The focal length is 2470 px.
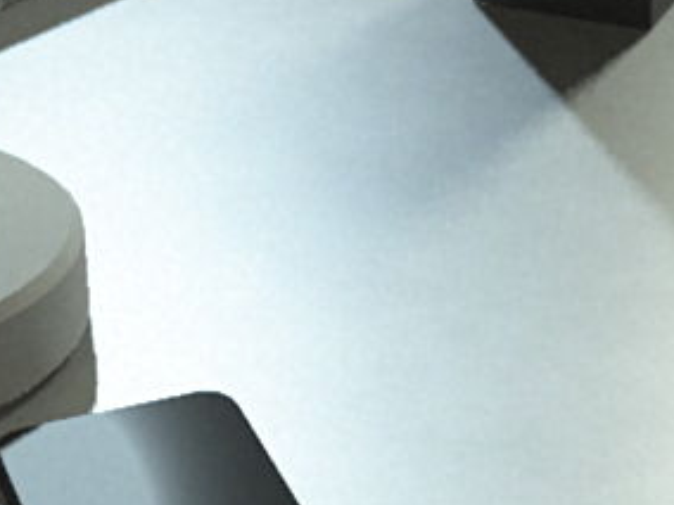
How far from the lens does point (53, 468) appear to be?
0.694 m

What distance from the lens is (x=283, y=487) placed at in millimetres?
683

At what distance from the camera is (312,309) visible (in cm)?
78.1

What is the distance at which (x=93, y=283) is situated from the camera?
79.9cm

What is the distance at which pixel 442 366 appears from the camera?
2.462ft
